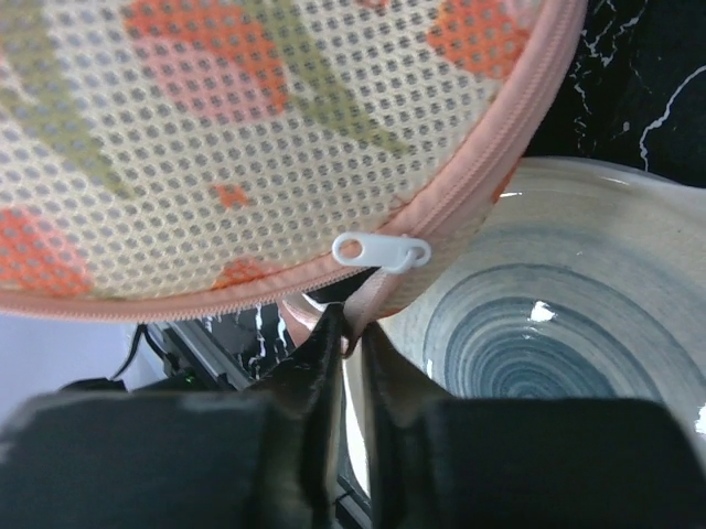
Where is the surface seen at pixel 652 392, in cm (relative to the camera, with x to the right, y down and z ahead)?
(9.0, 3.8, 13.1)

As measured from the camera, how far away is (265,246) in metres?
0.10

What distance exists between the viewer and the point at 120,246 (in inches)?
3.52

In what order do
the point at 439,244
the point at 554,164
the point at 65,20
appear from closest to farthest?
the point at 65,20, the point at 439,244, the point at 554,164

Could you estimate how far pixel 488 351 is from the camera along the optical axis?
6.80 inches

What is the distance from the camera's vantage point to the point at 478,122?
9.6cm

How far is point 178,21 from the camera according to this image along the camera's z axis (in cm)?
7.8

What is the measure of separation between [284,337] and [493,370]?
17.9cm

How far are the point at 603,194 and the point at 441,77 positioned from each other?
2.55 inches

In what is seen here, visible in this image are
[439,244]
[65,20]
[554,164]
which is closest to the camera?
[65,20]

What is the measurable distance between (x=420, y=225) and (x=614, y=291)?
0.246ft

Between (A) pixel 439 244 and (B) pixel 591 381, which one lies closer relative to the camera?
(A) pixel 439 244

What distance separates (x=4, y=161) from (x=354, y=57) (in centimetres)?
6.9

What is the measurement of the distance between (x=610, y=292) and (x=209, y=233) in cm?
11.9

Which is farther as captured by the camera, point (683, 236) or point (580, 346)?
point (580, 346)

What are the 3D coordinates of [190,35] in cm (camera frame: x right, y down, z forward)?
(-3.1, -4.3, 7.9)

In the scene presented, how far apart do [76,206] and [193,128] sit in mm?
28

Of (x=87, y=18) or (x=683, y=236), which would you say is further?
(x=683, y=236)

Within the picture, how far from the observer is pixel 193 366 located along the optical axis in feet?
1.52

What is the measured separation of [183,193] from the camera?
0.09m

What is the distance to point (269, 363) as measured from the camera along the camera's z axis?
34.1cm

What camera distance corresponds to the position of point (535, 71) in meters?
0.09

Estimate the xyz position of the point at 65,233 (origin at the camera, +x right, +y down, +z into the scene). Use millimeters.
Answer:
(-59, -7, 86)
